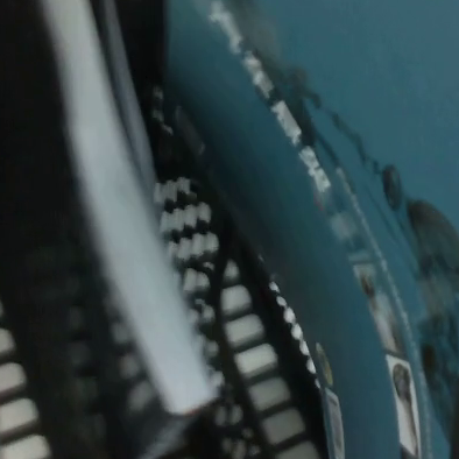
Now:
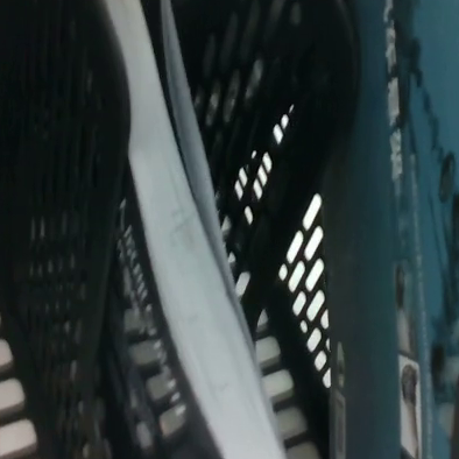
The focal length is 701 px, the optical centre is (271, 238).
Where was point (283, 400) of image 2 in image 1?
[268, 370]
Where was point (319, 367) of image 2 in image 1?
[299, 338]
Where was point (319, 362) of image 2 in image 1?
[298, 333]
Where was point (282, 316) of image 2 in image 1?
[262, 294]
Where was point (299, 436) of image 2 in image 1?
[285, 402]
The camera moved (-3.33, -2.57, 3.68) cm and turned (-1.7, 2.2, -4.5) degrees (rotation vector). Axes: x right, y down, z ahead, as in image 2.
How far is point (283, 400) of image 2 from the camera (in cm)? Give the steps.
In image 1: (268, 370)
Lens distortion: small
With the camera's turn undone = (268, 370) rotated by (1.7, -2.2, 4.5) degrees = (232, 347)
Disparity in y = 347 - 400 = -53 px
Pixels from centre = 347 - 238 = 109 px
Depth = (focal length × move down - pixels from centre × move ahead) / disparity = (701 × (-2.57) - 109 × 3.68) / (-53) = (-1801.57 - 401.12) / (-53) = -2202.69 / (-53) = 41.6 cm
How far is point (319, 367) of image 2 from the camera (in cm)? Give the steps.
In image 1: (299, 338)
Lens distortion: small
With the camera's turn undone = (299, 338) rotated by (1.7, -2.2, 4.5) degrees = (265, 318)
Disparity in x = 265 - 319 = -54 px
Pixels from centre = 265 - 271 = -6 px
Depth = (focal length × move right - pixels from centre × move ahead) / disparity = (701 × (-3.33) - (-6) × 3.68) / (-54) = (-2334.33 - (-22.08)) / (-54) = -2312.25 / (-54) = 42.8 cm
